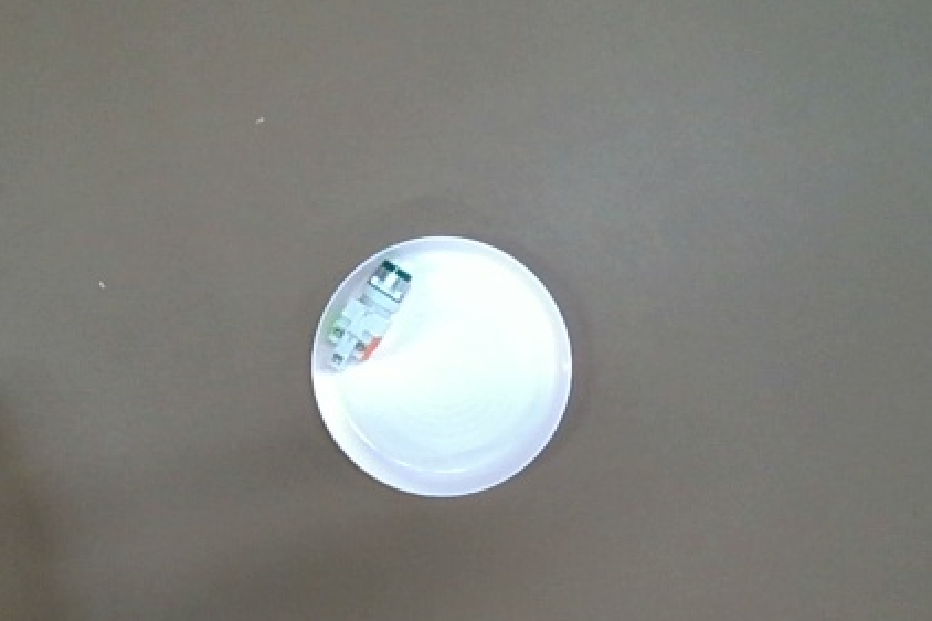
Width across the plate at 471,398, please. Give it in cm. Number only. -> 18.5
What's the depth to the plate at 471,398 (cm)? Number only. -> 62.0
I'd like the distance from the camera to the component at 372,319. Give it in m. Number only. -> 0.587
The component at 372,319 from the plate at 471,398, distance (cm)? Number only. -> 9.4
